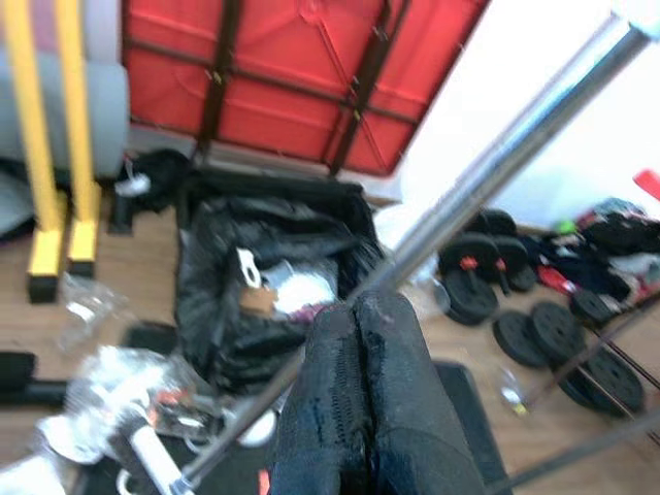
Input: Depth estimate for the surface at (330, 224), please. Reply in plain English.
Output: About 978mm from the camera.
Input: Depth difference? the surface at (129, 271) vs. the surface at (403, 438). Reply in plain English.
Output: The surface at (129, 271) sits 883mm further back.
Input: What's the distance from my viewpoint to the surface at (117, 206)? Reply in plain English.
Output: About 1015mm from the camera.
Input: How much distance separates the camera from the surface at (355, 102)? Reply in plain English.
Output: Approximately 1068mm.
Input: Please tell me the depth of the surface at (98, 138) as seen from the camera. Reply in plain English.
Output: Looks like 857mm.
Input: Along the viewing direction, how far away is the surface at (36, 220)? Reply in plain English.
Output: Close to 905mm.
